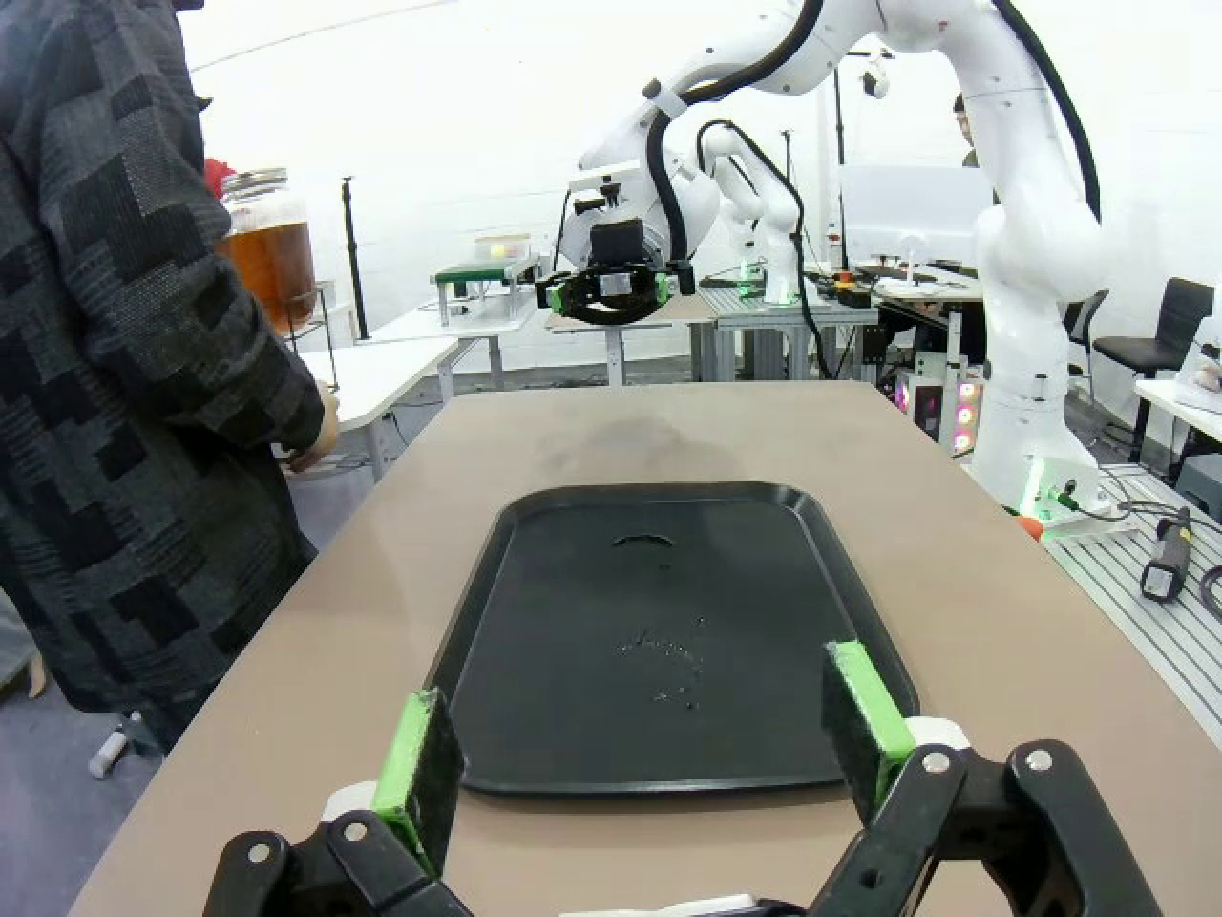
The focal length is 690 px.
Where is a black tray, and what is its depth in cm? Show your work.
Location: (659, 631)
Endpoints: (440, 645), (889, 633)
Span in pixels = √((889 - 440)² + (645 - 633)²) = 449 px
True span ≈ 26.9 cm
Depth = focal length × true span / span in pixels = 690 × 26.9 / 449 = 41.3 cm
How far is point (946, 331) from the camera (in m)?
2.500
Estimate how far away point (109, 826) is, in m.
1.127
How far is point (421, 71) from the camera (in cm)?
307.0
